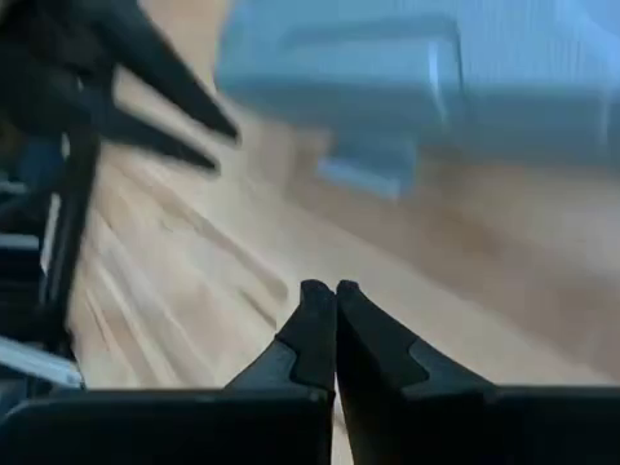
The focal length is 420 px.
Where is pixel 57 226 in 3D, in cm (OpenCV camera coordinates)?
(-33.2, -0.8, 53.8)

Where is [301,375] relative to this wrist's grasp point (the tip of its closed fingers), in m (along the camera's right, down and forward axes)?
(-0.008, 0.002, -0.049)

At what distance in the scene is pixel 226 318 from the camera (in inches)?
10.94

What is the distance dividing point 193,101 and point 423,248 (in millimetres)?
109

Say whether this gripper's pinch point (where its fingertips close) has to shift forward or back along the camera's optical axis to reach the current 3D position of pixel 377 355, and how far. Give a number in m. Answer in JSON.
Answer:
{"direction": "back", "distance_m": 0.042}

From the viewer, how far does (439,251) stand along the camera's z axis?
17.3 centimetres

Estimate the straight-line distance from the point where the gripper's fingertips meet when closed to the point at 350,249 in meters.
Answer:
0.098

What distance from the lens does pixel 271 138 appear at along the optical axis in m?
0.259

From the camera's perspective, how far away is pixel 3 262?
230.4cm

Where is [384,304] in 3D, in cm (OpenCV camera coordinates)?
(3.3, 3.2, 19.0)

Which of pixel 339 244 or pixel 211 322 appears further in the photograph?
pixel 211 322

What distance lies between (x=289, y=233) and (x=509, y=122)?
5.90 inches

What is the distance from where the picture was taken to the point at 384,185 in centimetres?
15.0

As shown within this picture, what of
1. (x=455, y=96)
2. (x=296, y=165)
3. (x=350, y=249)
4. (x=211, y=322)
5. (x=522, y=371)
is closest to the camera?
(x=455, y=96)

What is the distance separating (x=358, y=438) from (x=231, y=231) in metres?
0.216

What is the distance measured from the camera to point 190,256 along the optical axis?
0.321 meters

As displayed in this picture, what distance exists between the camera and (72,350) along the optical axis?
0.523 m

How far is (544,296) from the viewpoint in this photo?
144 millimetres

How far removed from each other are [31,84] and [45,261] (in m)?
0.548

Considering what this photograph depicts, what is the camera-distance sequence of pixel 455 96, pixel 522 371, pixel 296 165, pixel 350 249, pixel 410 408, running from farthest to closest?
pixel 296 165 → pixel 350 249 → pixel 522 371 → pixel 455 96 → pixel 410 408

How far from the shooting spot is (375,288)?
19.4 cm

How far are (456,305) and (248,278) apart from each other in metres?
0.138

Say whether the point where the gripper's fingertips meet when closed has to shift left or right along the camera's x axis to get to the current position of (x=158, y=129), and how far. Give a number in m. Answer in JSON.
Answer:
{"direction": "left", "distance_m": 0.053}

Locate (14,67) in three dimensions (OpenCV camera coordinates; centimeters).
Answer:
(-7.9, -4.4, 10.9)

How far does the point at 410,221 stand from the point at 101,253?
40.7 cm

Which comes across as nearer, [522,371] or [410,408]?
[410,408]
